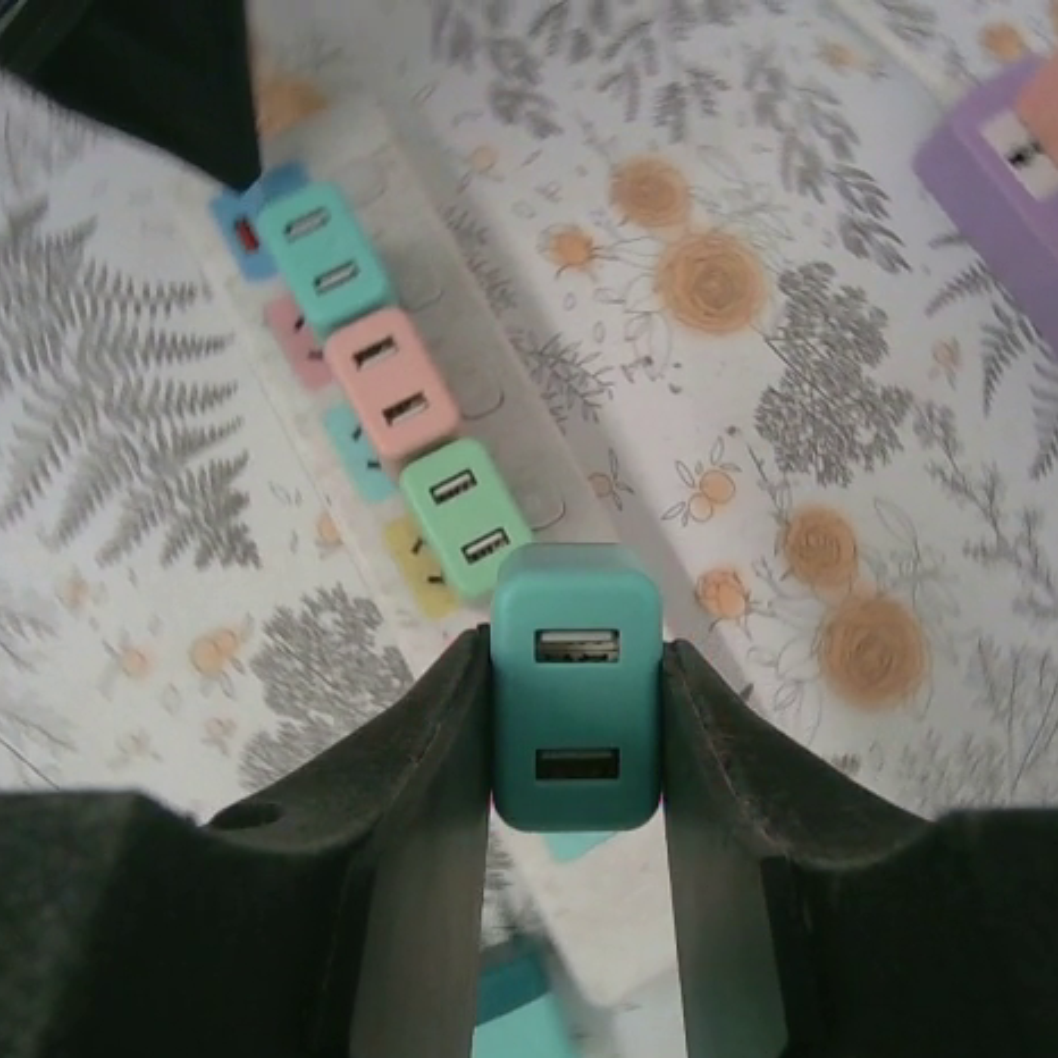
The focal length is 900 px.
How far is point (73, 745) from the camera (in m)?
0.29
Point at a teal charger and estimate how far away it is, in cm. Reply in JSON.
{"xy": [325, 255], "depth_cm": 24.6}
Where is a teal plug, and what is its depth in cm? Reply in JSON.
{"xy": [575, 682], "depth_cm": 13.1}
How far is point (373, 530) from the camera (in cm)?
28.1
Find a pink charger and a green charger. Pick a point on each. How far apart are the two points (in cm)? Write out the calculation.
Pink charger: pixel (391, 382), depth ≈ 24.2 cm
Green charger: pixel (455, 511), depth ≈ 23.7 cm
Gap in the image plane ≈ 4.0 cm
Depth gap = 24.2 - 23.7 = 0.5 cm
Straight-line distance = sqrt(gap in the image plane^2 + depth gap^2) = sqrt(4.0^2 + 0.5^2) = 4.0 cm
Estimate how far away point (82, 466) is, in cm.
30.8
